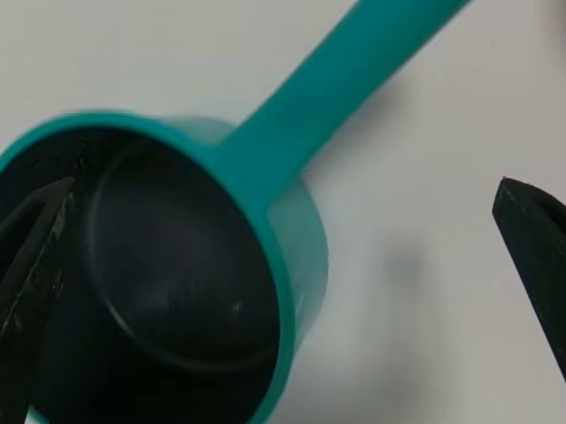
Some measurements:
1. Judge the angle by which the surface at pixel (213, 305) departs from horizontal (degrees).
6
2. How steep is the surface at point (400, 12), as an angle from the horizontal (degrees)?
15
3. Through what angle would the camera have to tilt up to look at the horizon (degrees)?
68
